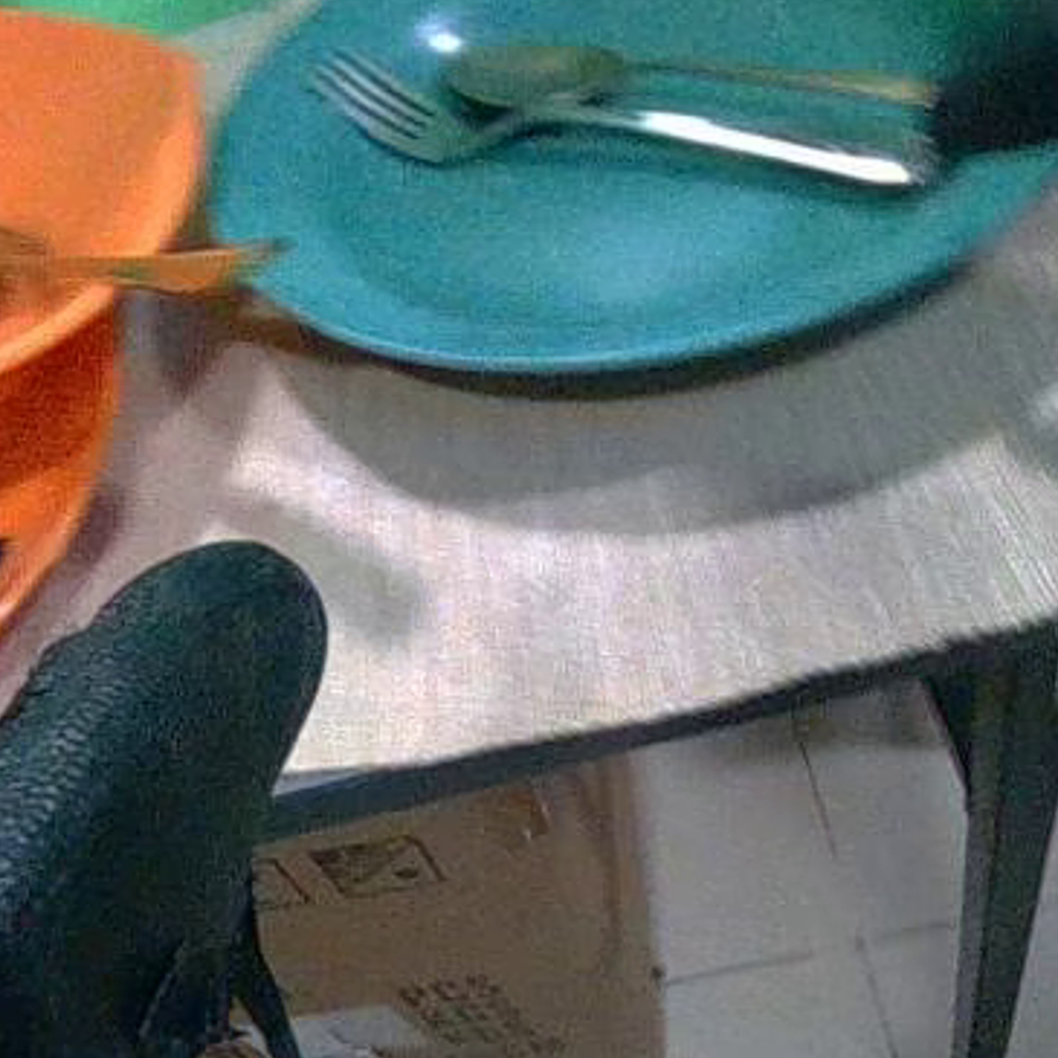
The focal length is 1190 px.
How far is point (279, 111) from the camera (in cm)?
31.9
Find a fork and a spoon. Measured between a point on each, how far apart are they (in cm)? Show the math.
Fork: at (392, 111), depth: about 33.2 cm
Spoon: at (514, 73), depth: about 33.1 cm
Difference across the image: about 3.6 cm
Depth difference = 33.2 - 33.1 = 0.1 cm
Total distance = sqrt(difference across the image^2 + depth difference^2) = sqrt(3.6^2 + 0.1^2) = 3.6 cm
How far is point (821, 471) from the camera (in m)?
0.24
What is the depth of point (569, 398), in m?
0.26
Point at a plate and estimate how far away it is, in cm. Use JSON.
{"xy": [566, 250], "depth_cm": 29.0}
